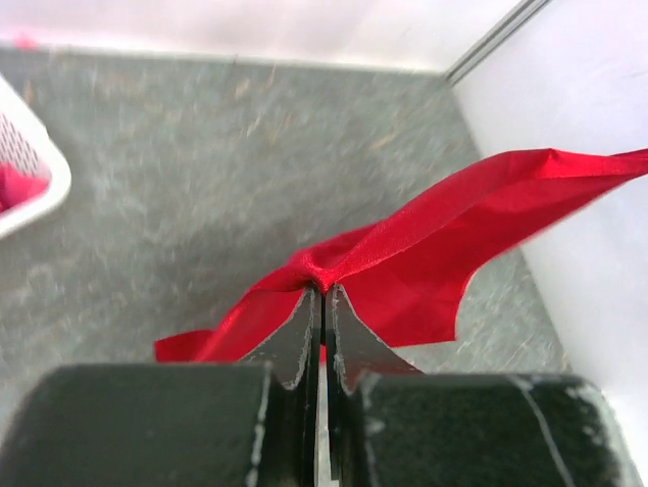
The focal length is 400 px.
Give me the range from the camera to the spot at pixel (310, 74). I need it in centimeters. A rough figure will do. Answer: about 68 cm
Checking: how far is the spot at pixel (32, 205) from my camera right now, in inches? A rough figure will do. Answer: about 13 in
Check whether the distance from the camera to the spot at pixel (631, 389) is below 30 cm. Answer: no
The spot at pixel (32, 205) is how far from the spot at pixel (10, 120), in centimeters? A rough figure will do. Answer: about 9 cm
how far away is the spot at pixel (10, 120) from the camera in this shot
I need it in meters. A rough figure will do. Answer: about 0.36 m
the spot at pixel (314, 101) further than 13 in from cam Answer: yes
